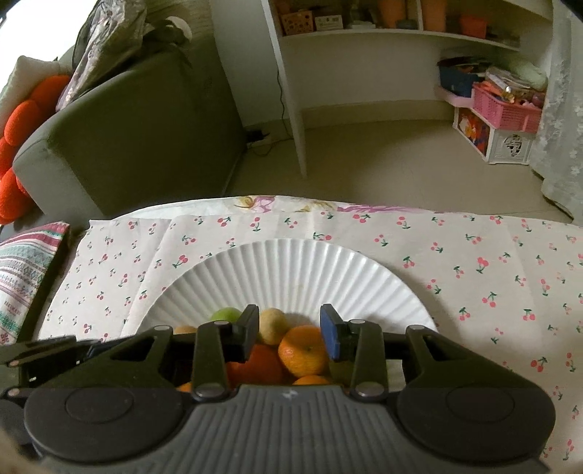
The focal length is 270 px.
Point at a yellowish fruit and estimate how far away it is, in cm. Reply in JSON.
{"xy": [272, 324], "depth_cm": 17.7}
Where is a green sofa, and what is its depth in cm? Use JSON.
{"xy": [127, 127], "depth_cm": 38.8}
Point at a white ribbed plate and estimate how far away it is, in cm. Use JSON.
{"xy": [291, 265], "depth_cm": 20.3}
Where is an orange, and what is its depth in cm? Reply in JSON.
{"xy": [303, 350], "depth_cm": 15.9}
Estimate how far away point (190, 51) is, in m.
0.54
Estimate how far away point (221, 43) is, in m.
0.78
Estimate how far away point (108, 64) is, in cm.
36.3
